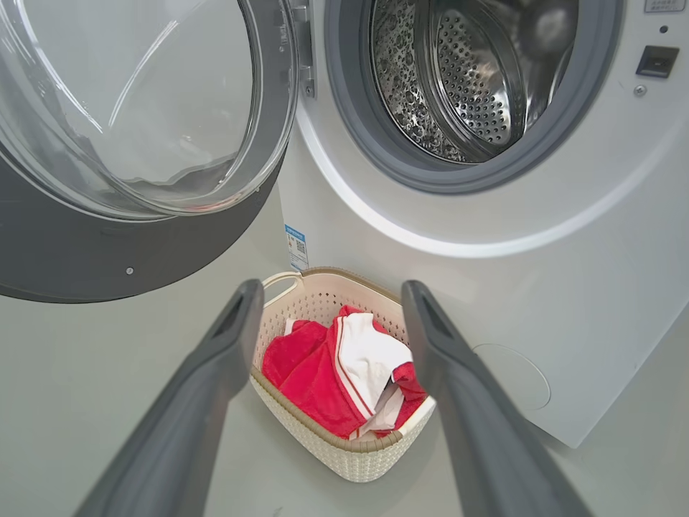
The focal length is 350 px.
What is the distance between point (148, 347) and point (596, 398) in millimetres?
683

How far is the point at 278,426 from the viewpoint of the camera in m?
0.497

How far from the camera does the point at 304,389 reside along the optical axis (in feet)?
1.558

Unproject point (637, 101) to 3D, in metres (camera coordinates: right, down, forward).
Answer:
(0.229, -0.123, 0.294)

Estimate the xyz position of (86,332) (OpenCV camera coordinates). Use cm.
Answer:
(-50.4, 14.4, 64.1)

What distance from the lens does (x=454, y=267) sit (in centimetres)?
46.1

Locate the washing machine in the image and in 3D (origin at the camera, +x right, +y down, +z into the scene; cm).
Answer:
(576, 287), at (23.6, 3.0, 37.4)

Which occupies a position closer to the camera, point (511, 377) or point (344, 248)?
point (511, 377)

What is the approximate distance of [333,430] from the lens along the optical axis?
442 millimetres

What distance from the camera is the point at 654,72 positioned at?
0.280 metres

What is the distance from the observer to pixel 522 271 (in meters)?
0.407

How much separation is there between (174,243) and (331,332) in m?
0.266

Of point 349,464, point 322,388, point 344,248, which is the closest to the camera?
point 349,464

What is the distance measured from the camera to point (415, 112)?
1.493 ft

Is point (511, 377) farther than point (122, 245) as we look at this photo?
Yes

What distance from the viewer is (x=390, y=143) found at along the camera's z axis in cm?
47.8

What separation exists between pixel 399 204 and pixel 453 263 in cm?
10.9

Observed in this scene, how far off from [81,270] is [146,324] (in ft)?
1.422
